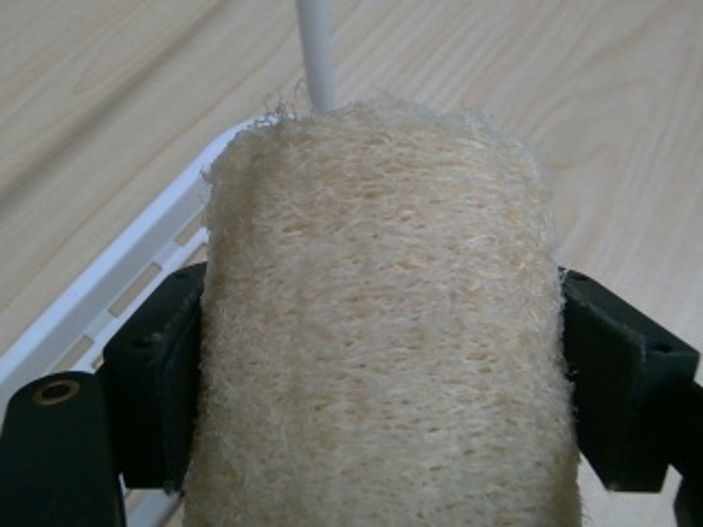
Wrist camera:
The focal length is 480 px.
Find how much deeper the point at <124, 69> is than the point at <600, 396> in this image. Give it in cm. A rough figure will do.

About 12 cm

does the point at <5, 380> exceed 20 cm in distance from the camera
Answer yes or no.

No

Distance of the point at <682, 299> from the lens in cm? A rough figure will do.

About 16 cm

How far does the point at <183, 99> lie from the point of view of this shot in cm? A rough figure will do.

About 19 cm

What's the distance to the point at <14, 389> from the camera position in cm? A rough figure will do.

About 14 cm

What depth would a depth sensor at the camera report for the point at <640, 117> in cm? A rough figure will do.

About 19 cm

How far apart are the point at <183, 99> and the point at <640, 117> in real space, point to point in cm? A rough figure will do.

About 18 cm

What's the as-the-crow-flies distance from the point at <682, 299> to the point at <5, 380> in cm? A rough figure will do.

About 21 cm

